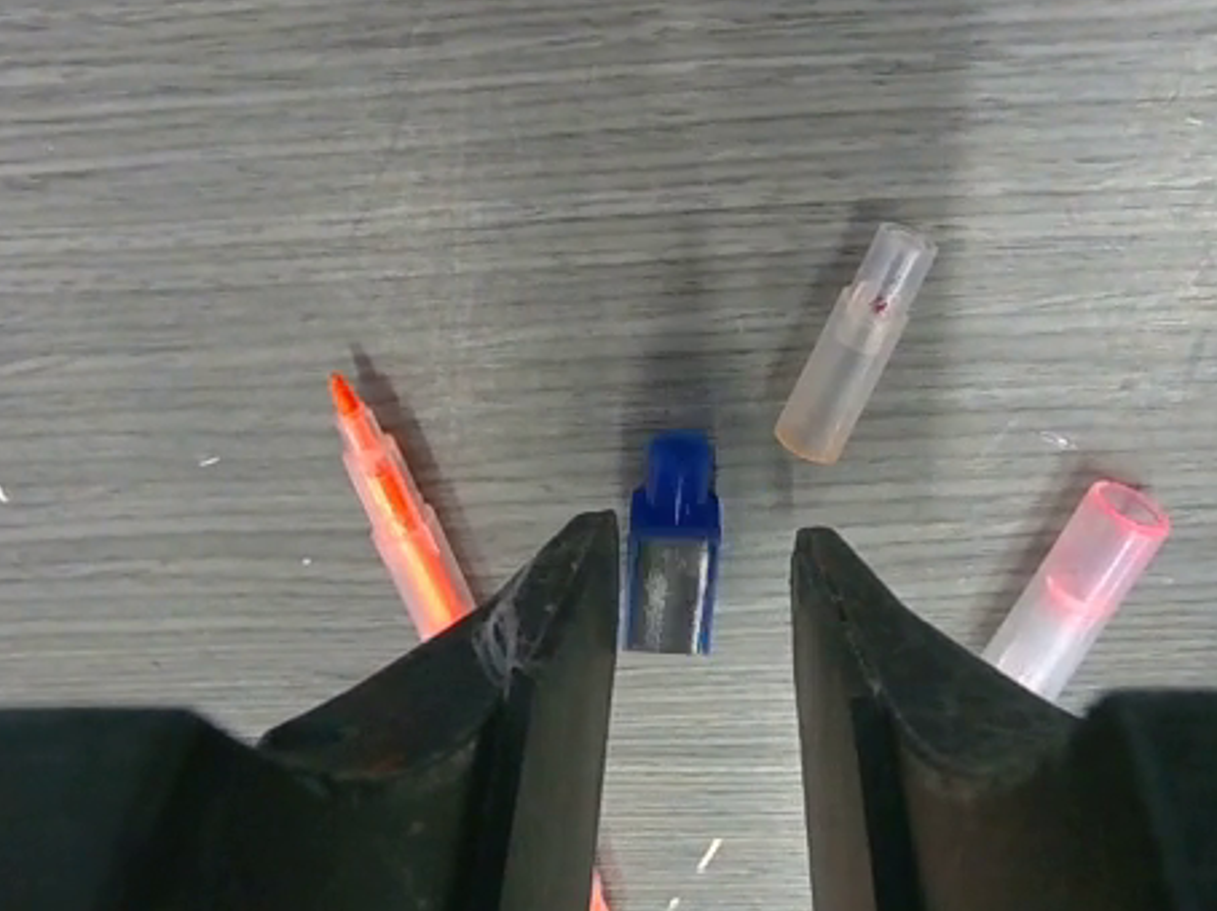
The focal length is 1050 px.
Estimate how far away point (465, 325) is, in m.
0.15
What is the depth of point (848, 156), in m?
0.13
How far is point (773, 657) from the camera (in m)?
0.17
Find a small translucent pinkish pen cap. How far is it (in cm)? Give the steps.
Pixel: (1116, 529)
Edge pixels: (1043, 563), (1114, 611)
Span in the image = sqrt((1114 - 1043)^2 + (611 - 563)^2) = 86 px
Physical span: about 1.2 cm
Distance from the camera = focal length * physical span / span in the image = 1050 * 1.2 / 86 = 14.7 cm
